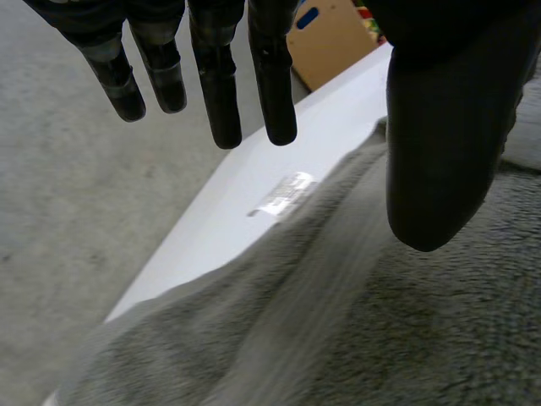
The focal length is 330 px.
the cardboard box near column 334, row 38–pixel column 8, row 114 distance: 95.2 cm.
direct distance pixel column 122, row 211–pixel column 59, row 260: 13.6 cm.
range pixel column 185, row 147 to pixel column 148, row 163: 11.3 cm.
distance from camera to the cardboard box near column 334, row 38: 110.6 cm.
